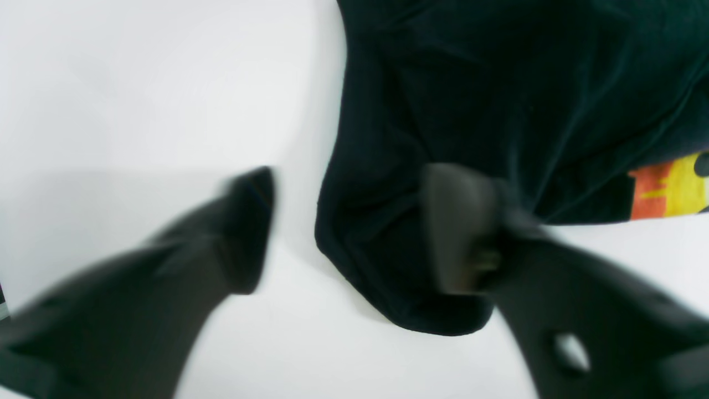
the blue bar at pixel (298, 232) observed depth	Not in the image.
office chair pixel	Can't see any office chair.
depth of the point at (621, 231)	185 millimetres.
